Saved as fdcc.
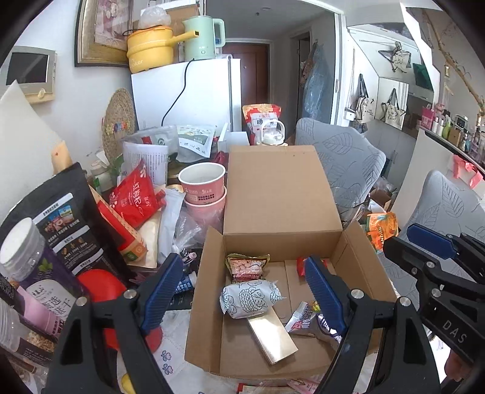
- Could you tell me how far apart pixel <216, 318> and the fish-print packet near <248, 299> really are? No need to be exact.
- Somewhere around 54 millimeters.
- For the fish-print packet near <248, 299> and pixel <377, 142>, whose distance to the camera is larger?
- Pixel <377, 142> is further away.
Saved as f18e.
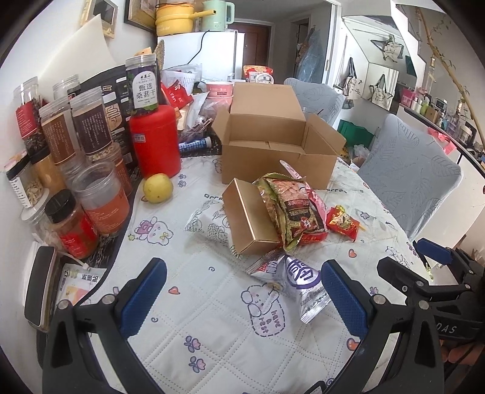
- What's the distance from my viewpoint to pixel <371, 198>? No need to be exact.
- Around 374 millimeters.
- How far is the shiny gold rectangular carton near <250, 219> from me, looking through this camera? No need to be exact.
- Approximately 221 millimeters.
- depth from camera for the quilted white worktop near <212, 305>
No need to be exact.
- The depth is 203 millimeters.
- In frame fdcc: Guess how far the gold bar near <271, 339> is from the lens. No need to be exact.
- Maybe 212 millimeters.
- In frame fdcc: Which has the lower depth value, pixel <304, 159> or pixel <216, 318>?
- It looks like pixel <216, 318> is nearer.
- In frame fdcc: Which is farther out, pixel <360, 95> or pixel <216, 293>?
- The farther one is pixel <360, 95>.
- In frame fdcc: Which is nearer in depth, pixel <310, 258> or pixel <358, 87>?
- Pixel <310, 258> is nearer.
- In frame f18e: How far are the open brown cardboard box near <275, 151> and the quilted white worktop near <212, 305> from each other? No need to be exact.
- I get 266 millimeters.
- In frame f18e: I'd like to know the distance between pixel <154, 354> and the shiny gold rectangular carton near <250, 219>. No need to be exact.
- It comes to 198 millimeters.
